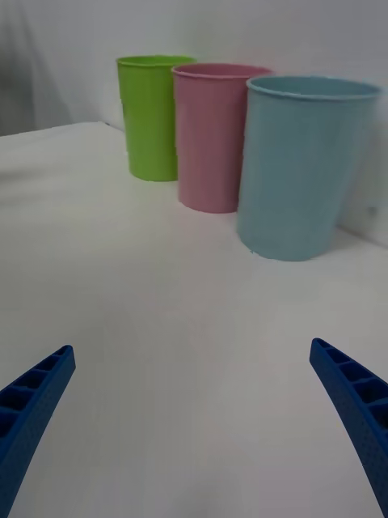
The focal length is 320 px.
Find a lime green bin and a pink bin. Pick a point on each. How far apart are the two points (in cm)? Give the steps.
Lime green bin: pixel (150, 118), depth ≈ 61.2 cm
Pink bin: pixel (214, 137), depth ≈ 50.0 cm
Gap across the image ≈ 14.1 cm
Depth gap = 61.2 − 50.0 = 11.2 cm
Total distance = √(gap across the image² + depth gap²) = √(14.1² + 11.2²) = 18.0 cm
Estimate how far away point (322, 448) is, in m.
0.263
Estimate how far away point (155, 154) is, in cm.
65.7
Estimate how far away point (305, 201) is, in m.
0.411
